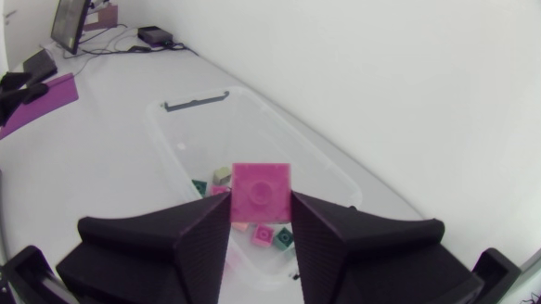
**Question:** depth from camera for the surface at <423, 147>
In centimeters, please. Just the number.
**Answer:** 47.3

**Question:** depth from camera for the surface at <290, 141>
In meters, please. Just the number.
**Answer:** 0.322

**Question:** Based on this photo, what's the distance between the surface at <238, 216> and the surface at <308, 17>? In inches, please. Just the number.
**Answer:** 23.6

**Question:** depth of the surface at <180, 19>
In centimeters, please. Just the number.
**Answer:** 82.6

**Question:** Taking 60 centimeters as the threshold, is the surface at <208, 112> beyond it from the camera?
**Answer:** No

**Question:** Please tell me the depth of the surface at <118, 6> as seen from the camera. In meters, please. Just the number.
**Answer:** 1.255

